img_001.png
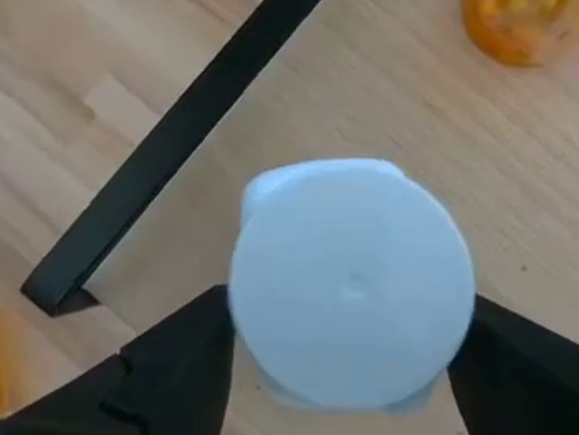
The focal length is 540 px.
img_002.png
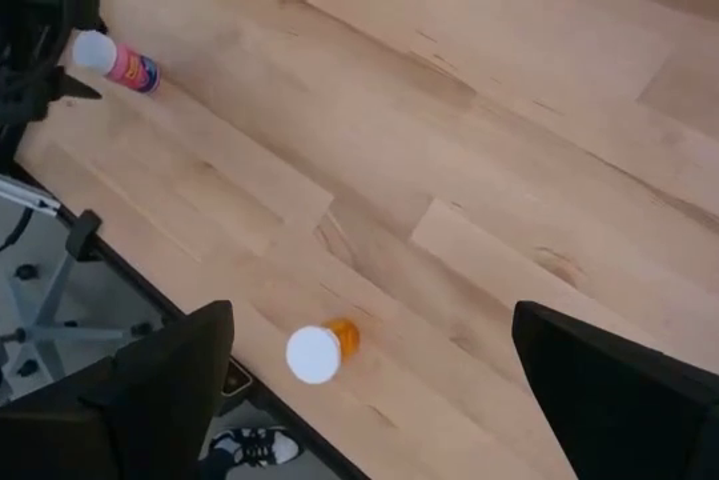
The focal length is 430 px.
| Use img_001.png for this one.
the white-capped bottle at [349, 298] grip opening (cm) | 3.8 |
